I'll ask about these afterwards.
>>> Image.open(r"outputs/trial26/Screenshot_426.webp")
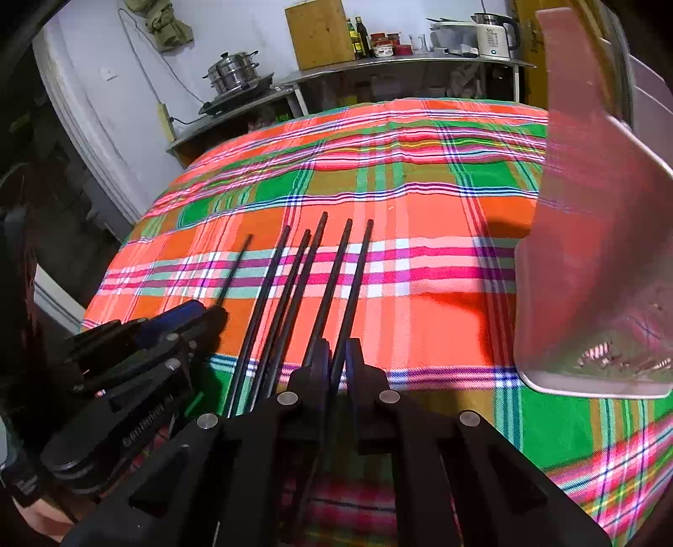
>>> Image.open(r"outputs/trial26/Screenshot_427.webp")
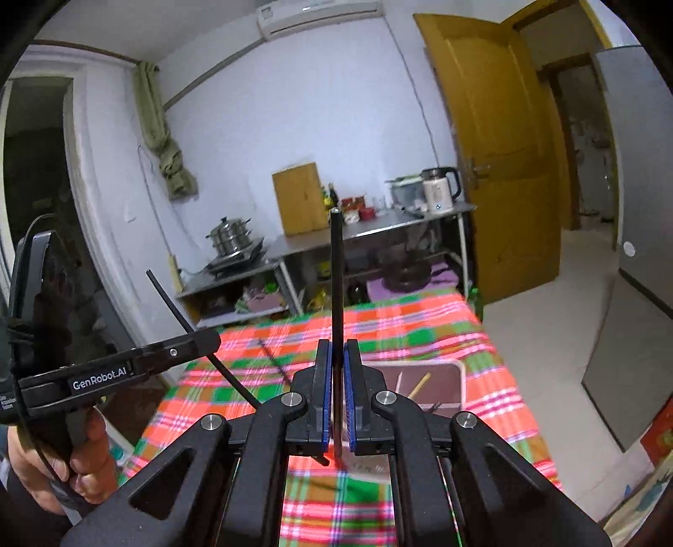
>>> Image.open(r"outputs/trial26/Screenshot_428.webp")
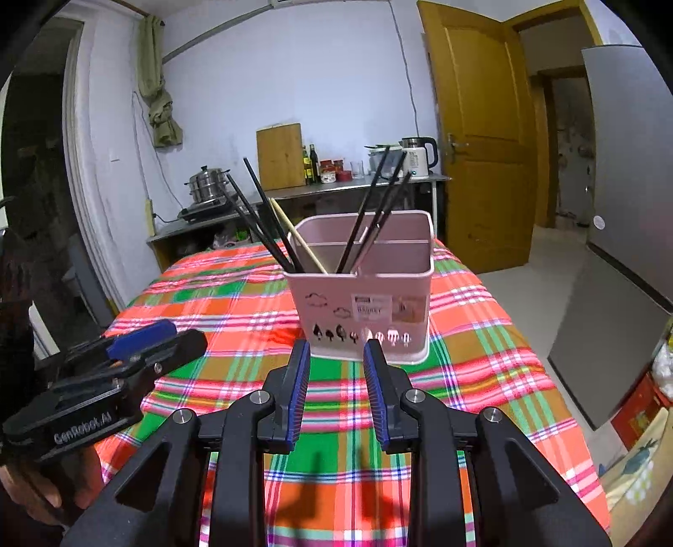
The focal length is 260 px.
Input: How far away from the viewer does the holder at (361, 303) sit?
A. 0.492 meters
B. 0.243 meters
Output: B
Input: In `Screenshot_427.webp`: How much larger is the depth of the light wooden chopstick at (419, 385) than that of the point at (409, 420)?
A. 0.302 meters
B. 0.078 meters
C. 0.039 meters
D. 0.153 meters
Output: D
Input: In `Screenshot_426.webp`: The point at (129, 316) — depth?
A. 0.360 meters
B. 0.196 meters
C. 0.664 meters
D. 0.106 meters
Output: B
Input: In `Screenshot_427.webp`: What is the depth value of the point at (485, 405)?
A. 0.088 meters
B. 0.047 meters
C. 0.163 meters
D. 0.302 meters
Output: D
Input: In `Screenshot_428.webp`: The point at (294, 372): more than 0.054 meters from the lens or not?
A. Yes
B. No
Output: A
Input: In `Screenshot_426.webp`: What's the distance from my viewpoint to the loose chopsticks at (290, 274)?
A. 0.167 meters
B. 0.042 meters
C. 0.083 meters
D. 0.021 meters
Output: A
